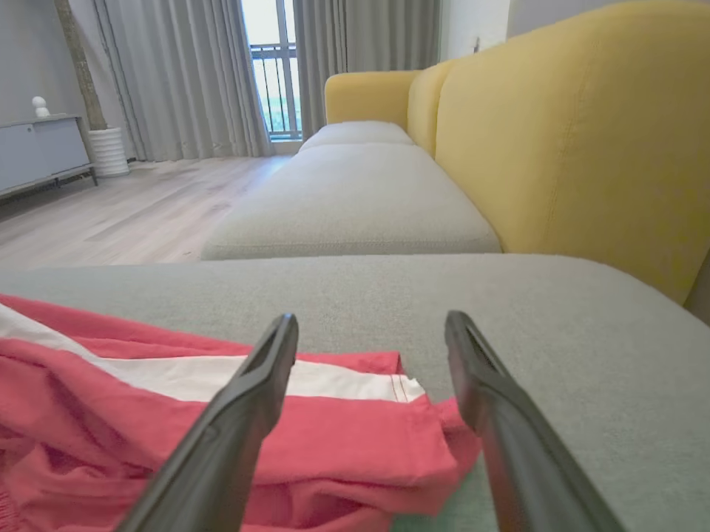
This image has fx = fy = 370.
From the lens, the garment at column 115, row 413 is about 16.7 cm away.
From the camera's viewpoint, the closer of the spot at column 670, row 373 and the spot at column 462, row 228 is the spot at column 670, row 373.
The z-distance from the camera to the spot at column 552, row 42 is 58.2 cm.
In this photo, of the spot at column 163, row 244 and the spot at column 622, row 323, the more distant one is the spot at column 163, row 244.
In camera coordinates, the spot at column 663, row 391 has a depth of 24.0 cm.
